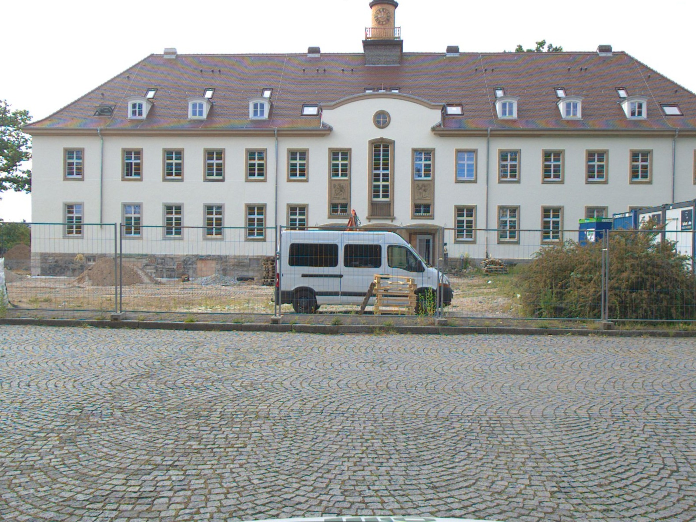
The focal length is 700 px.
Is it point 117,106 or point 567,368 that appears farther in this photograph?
point 117,106

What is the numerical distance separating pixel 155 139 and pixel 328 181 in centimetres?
1261

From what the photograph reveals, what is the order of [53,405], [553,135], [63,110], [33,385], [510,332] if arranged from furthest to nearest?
1. [63,110]
2. [553,135]
3. [510,332]
4. [33,385]
5. [53,405]

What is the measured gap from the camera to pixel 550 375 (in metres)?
8.94

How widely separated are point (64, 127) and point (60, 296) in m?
24.2

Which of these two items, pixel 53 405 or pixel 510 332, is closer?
pixel 53 405

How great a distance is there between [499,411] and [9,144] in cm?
8353

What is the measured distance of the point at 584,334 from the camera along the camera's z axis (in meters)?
14.5

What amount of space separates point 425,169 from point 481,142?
426 cm

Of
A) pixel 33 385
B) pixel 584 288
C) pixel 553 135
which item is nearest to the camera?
pixel 33 385

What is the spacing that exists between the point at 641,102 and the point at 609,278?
123 ft

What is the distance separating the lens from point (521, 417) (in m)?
6.56

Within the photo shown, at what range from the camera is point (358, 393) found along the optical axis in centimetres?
763

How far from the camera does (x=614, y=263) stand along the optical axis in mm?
16338

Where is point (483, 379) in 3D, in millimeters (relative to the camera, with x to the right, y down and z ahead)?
(1656, 1394, 8646)

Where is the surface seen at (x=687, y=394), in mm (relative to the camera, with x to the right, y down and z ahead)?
(3748, 1402, 7786)

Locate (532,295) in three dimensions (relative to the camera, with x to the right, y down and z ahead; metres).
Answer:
(4.68, 0.83, 17.89)

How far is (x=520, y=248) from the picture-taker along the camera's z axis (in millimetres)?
48670

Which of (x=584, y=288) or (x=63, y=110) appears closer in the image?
(x=584, y=288)

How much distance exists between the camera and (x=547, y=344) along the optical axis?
1222cm

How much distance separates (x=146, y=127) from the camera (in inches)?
1947

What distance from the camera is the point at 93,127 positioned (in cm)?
4973

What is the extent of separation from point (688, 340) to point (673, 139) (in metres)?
39.3
